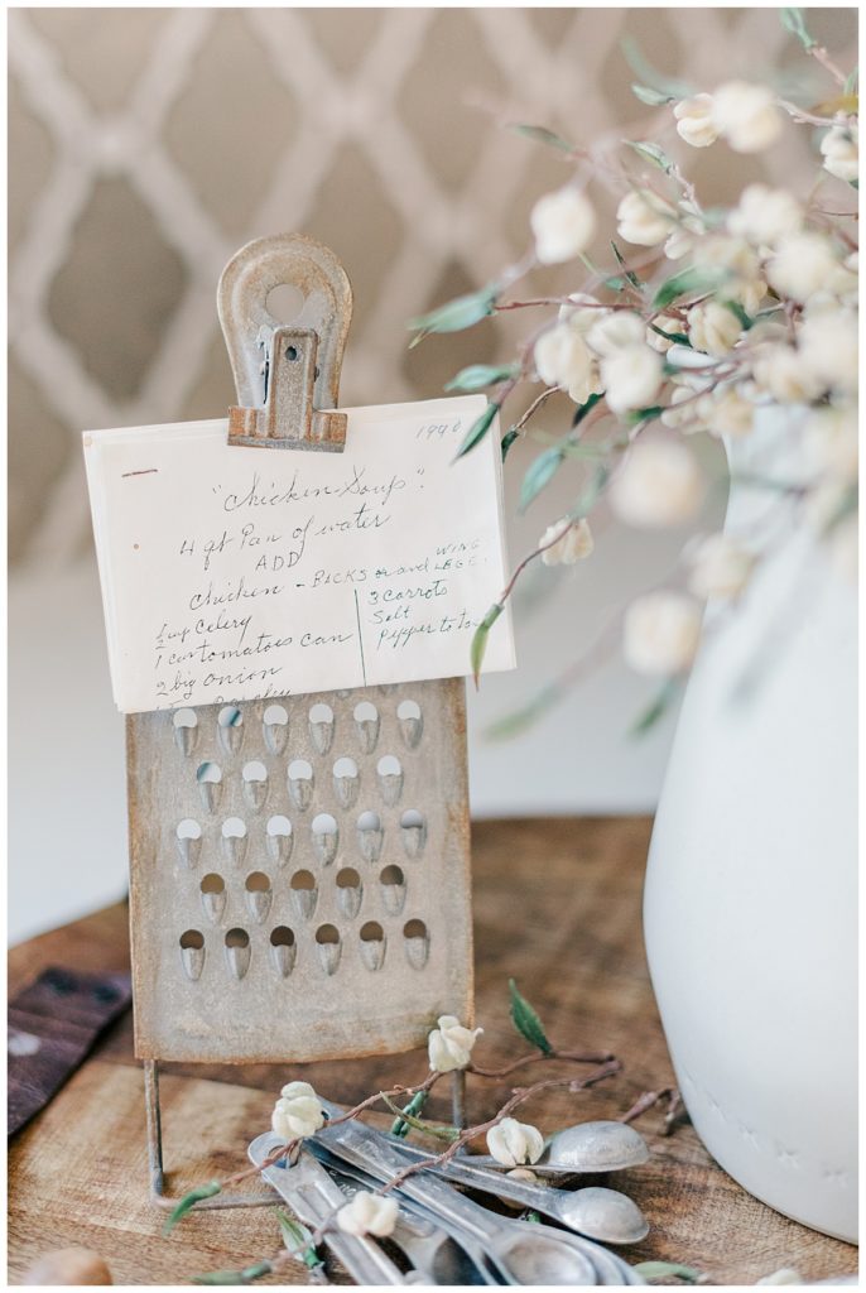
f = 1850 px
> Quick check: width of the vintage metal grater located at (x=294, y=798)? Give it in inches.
4.1 in.
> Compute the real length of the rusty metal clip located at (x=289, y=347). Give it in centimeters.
6.4 cm.
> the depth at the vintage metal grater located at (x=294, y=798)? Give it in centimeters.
58.6 cm.
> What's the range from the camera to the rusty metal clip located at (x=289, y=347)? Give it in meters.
0.557 m.
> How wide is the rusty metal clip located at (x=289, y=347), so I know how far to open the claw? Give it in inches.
1.4 in.
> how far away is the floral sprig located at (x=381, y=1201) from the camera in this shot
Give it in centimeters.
53.1 cm.
